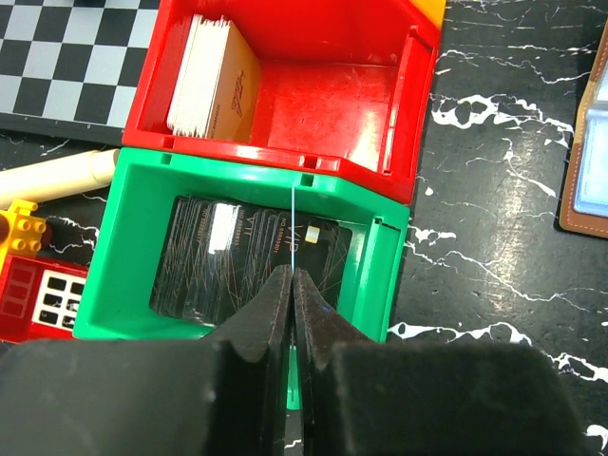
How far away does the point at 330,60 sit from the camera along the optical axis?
0.285m

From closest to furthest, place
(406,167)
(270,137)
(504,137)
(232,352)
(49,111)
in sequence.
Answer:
(232,352)
(406,167)
(504,137)
(270,137)
(49,111)

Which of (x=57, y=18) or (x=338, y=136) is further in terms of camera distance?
(x=57, y=18)

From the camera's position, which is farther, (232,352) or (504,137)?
(504,137)

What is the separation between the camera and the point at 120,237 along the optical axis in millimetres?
231

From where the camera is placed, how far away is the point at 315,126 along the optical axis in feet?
0.933

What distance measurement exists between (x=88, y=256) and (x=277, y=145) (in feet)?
0.617

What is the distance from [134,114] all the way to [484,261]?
24.5cm

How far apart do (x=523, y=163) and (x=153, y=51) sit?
0.842 ft

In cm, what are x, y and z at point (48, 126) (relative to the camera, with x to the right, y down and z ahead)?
(-21.8, -9.2, 32.3)

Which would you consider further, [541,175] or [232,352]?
[541,175]

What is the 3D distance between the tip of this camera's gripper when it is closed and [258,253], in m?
0.113

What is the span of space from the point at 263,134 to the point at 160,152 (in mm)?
93

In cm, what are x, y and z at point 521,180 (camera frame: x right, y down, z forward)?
(15.1, -3.4, 24.8)

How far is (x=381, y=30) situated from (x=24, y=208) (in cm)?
30.6

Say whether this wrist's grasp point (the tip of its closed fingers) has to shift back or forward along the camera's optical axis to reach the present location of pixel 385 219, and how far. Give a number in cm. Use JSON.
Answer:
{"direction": "forward", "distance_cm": 7.1}

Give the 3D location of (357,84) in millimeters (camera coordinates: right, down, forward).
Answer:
(46, -111, 280)

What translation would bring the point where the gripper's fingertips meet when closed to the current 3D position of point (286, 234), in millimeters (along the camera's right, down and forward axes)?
(-6, -16, 111)

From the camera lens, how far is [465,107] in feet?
0.864

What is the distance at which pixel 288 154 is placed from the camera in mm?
204

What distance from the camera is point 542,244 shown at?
0.239 m

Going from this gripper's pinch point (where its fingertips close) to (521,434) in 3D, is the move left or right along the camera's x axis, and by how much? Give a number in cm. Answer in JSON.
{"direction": "right", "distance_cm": 1.9}

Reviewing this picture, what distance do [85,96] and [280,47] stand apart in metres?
0.176

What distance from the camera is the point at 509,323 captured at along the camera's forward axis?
23.7 cm

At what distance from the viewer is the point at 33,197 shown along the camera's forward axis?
0.312 m

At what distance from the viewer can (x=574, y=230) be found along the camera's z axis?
0.764 feet

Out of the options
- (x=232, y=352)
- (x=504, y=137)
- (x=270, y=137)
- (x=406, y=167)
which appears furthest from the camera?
(x=270, y=137)
